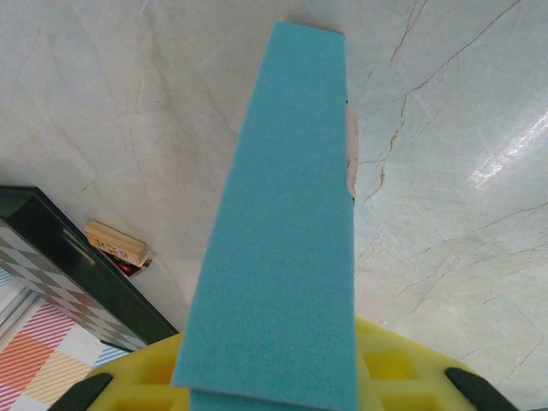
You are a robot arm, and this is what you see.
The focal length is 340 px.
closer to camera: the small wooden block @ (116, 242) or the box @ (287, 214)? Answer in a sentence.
Between the small wooden block @ (116, 242) and the box @ (287, 214), the one closer to the camera is the box.
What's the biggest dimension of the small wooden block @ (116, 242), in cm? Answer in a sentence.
Measured end to end, the small wooden block @ (116, 242) is approximately 6.8 cm.
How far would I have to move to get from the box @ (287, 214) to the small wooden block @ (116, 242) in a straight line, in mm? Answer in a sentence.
The distance from the box @ (287, 214) to the small wooden block @ (116, 242) is 303 mm.
